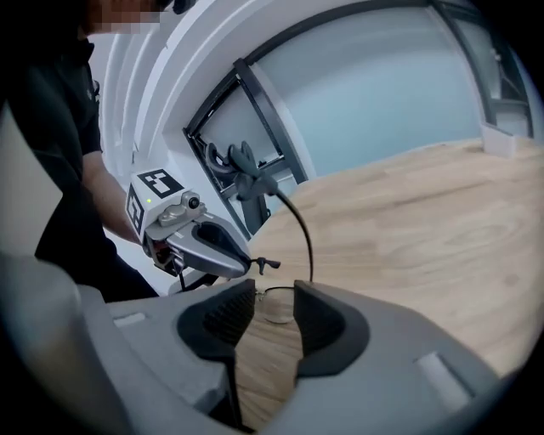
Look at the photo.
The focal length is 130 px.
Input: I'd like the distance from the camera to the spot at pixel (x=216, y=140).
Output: 118.6 cm
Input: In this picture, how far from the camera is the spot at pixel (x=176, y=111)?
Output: 82.8 cm
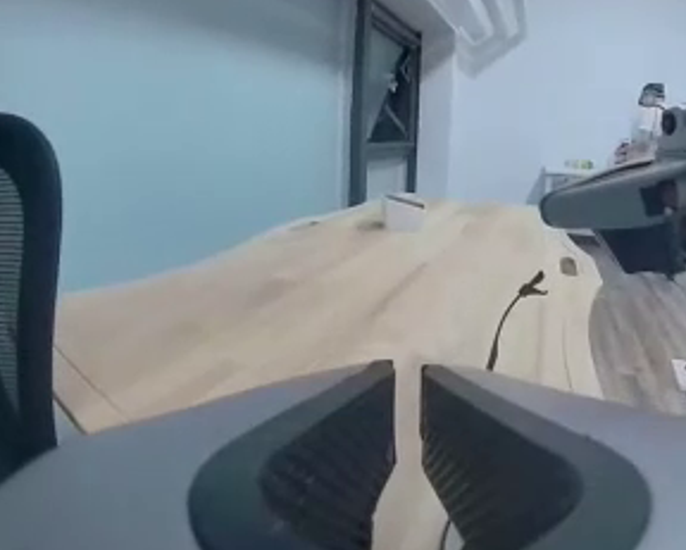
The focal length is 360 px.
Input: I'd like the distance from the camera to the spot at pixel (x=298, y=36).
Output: 142.1 cm
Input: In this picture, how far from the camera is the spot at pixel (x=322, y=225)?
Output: 105.9 cm
